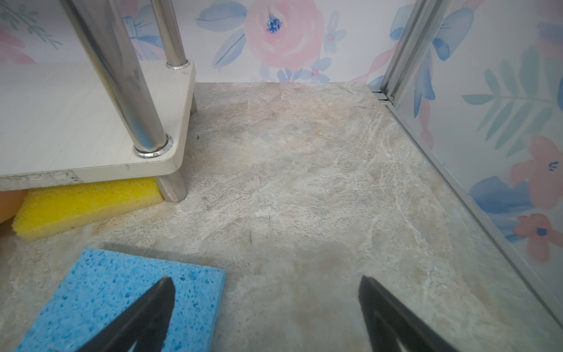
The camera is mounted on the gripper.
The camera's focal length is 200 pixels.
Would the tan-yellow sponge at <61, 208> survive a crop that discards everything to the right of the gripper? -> Yes.
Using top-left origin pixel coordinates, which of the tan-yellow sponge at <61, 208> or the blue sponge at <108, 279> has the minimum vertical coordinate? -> The tan-yellow sponge.
